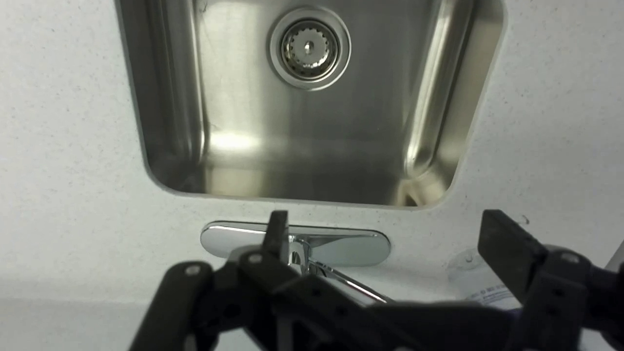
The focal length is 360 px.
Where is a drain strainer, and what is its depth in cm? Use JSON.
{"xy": [308, 43], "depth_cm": 52.4}
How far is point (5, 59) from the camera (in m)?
0.368
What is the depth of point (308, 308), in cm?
8.6
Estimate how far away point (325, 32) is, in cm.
51.4
